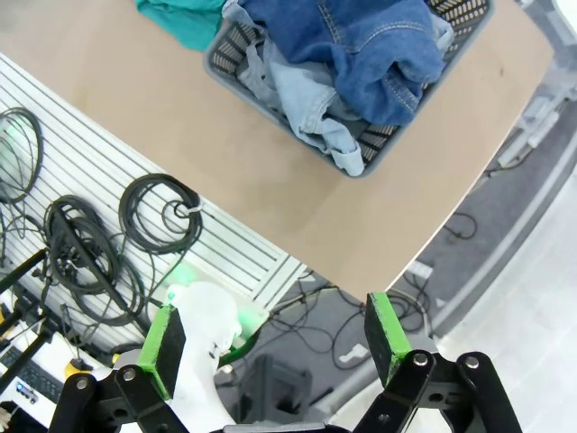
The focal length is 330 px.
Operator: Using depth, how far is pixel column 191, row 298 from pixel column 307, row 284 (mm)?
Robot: Roughly 940 mm in a straight line.
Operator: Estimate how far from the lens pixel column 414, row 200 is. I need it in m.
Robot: Estimated at 0.482 m.
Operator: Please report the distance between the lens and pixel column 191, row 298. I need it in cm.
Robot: That's 63.1 cm.
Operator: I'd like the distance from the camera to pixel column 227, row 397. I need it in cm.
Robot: Roughly 176.0 cm from the viewpoint.
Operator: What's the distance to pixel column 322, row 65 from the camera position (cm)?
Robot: Estimated at 33.2 cm.
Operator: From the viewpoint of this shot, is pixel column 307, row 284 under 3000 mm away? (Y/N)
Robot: Y
